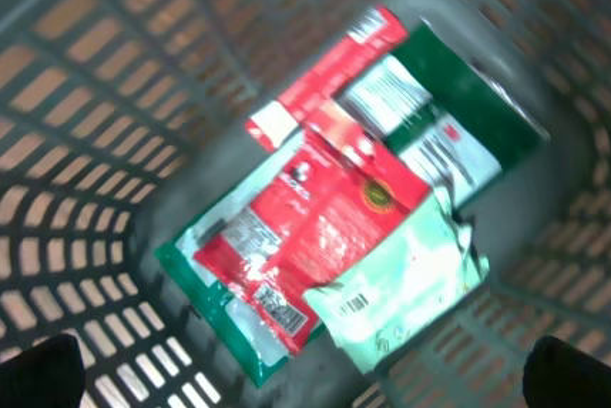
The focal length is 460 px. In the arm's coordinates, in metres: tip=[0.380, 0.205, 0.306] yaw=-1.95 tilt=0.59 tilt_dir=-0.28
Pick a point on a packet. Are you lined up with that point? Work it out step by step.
Packet: at (420, 270)
Spot straight below the gripper: (321, 288)
Gap right in the picture ≈ 0.073 m
Gap up in the picture ≈ 0.013 m
Picture right, in the arm's axes = (cos(yaw), sin(yaw)) = (cos(-1.95), sin(-1.95)) = (-0.370, -0.929)
Picture up, in the arm's axes = (-sin(yaw), cos(yaw)) = (0.929, -0.370)
Move = gap right × picture right + gap up × picture up = 0.073 × (-0.370, -0.929) + 0.013 × (0.929, -0.370) = (-0.015, -0.073) m
New position = tip + move = (0.380, 0.205) + (-0.015, -0.073) = (0.365, 0.132) m
Length of the move = √((-0.015)² + (-0.073)²) = 0.075 m
Lined up (within 0.02 m)? 0.075 ≥ 0.02, so no
